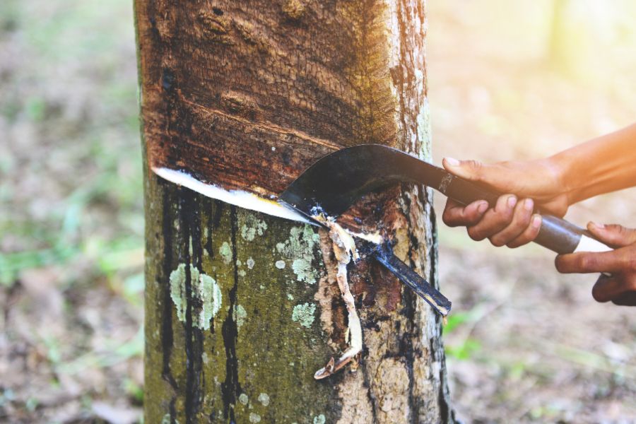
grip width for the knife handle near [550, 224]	2.5 centimeters
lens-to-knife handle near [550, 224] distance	64.5 centimeters
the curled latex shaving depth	57.9 centimeters
